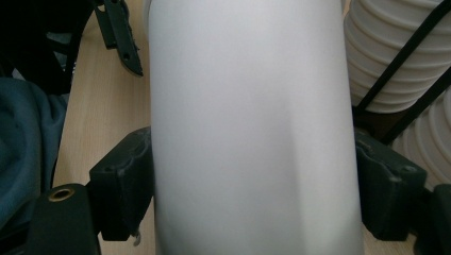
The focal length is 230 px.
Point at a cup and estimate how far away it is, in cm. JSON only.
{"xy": [250, 122], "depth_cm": 6.0}
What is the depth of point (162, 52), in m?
0.07
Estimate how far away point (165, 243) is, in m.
0.07
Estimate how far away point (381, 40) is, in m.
0.16
